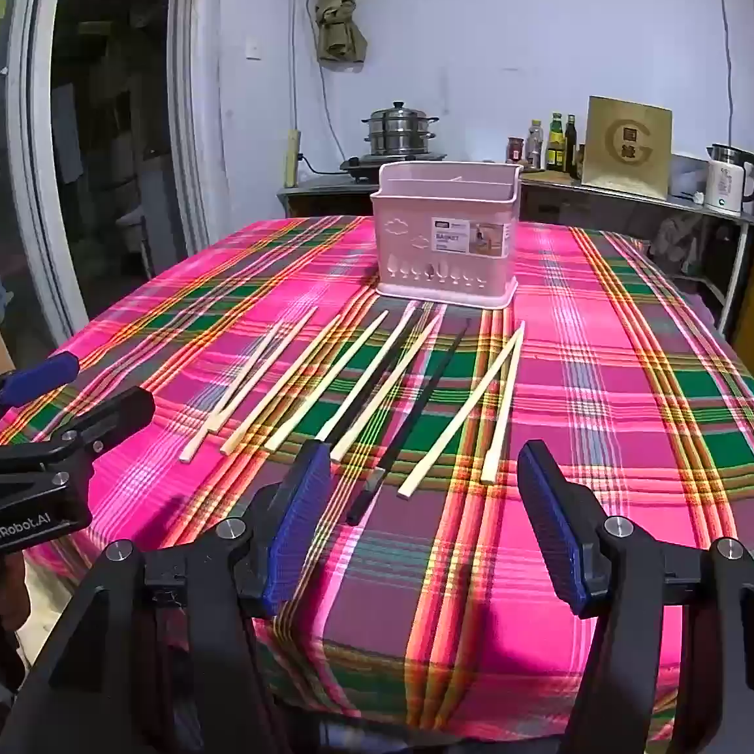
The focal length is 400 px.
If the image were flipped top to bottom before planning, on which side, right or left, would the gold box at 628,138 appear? right
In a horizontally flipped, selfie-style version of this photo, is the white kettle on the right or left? left
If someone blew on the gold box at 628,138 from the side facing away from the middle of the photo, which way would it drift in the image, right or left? left
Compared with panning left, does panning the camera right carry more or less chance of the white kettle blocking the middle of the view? more
